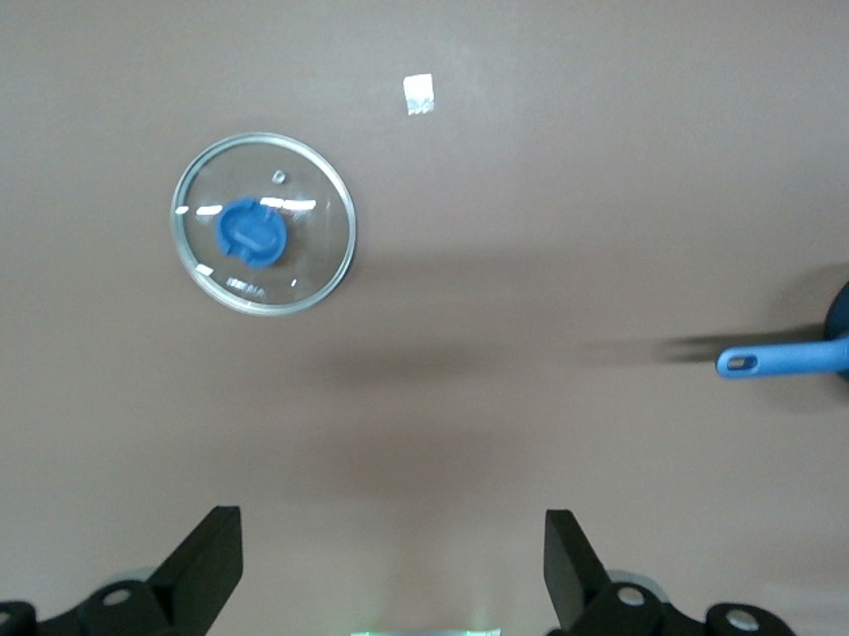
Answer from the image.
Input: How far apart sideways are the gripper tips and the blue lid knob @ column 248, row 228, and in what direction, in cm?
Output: 15.1 cm left
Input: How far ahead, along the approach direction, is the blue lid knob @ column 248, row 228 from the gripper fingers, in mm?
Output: about 307 mm
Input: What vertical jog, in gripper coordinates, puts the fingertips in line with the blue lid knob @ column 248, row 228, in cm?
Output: 12.1 cm up
